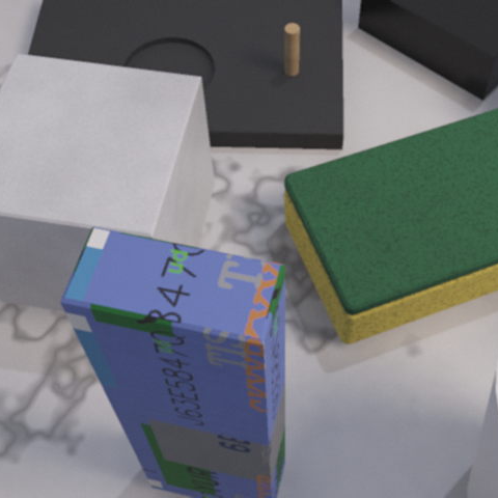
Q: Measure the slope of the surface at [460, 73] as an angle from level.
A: roughly 90 deg
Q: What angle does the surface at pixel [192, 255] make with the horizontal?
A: roughly 0 deg
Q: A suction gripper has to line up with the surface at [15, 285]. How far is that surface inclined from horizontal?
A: roughly 90 deg
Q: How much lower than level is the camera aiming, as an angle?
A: roughly 58 deg
